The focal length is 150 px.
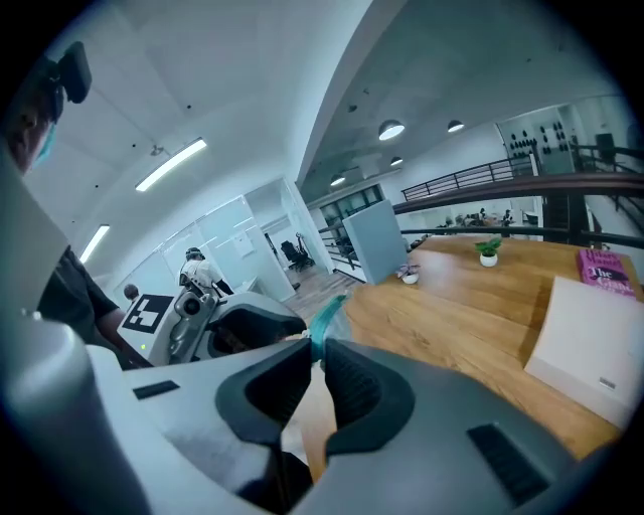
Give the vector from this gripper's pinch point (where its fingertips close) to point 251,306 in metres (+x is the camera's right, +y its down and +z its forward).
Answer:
(-0.066, -0.008, 0.041)

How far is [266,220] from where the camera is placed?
4883mm

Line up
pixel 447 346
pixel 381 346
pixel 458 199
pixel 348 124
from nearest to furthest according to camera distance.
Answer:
pixel 447 346
pixel 381 346
pixel 458 199
pixel 348 124

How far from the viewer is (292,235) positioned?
5.589m

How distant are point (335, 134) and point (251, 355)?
4.897m

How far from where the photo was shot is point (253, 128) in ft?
7.336

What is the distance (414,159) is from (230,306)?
747.3 cm

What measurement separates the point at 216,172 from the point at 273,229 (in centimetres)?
299.2

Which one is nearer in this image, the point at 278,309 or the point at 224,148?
the point at 278,309

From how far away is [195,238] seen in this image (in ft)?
8.156

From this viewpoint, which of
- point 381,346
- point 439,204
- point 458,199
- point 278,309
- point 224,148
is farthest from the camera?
point 224,148

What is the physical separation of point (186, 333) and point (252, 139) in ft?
12.042

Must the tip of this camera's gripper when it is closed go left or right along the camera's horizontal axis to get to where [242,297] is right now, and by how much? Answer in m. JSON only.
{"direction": "left", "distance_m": 0.085}

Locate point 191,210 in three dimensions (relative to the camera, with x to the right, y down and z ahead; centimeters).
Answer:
(-254.2, -104.0, 236.3)

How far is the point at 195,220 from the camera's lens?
7.908ft

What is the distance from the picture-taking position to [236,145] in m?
2.341

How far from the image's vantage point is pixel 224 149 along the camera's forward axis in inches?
87.81

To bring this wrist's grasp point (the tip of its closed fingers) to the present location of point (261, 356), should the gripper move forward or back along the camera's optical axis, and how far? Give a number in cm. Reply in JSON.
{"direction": "back", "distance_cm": 3.6}

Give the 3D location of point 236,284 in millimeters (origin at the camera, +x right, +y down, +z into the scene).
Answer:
(-1688, 411, 2806)

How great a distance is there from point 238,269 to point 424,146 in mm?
6966

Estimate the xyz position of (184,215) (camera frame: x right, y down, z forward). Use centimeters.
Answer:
(-269.7, -94.8, 233.1)

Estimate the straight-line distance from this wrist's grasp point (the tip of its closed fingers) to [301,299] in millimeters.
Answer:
2828

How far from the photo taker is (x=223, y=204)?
2.572 m

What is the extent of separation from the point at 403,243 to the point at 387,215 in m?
0.159

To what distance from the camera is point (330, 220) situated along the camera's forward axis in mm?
5798

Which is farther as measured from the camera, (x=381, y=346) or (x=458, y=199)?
(x=458, y=199)

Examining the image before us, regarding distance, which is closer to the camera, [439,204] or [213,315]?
[213,315]
